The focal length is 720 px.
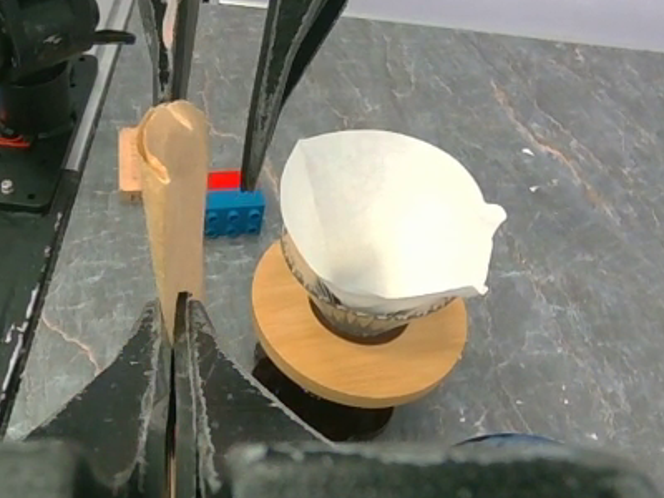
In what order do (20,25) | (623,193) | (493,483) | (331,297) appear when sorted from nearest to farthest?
(493,483) < (331,297) < (20,25) < (623,193)

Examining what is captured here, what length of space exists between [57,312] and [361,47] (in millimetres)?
427

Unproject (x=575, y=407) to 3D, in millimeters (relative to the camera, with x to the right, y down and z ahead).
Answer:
(155, 104, 515)

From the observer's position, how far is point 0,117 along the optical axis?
1.792 feet

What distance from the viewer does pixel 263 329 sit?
389 millimetres

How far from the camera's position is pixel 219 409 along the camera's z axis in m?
0.087

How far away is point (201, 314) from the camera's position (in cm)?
13.0

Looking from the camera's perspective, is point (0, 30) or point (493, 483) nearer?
point (493, 483)

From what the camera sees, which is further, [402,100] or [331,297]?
[402,100]

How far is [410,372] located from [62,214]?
11.67 inches

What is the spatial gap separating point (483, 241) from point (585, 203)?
1.098 feet

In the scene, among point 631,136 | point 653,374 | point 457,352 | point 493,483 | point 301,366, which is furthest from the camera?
point 631,136

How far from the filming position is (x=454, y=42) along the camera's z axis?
30.60 inches

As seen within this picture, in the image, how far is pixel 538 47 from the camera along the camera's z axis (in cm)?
79.6

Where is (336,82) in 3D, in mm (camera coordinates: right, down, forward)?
(1, -160, 699)

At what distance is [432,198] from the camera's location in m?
0.369

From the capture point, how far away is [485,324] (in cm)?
54.5

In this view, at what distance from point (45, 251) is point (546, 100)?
19.46 inches

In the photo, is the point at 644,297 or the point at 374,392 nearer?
the point at 374,392

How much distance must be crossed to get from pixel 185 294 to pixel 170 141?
0.102 feet

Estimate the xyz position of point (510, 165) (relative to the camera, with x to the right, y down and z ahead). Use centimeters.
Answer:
(14.9, -7.3, 66.4)

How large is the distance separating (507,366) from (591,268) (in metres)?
0.128

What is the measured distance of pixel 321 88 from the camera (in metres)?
0.687
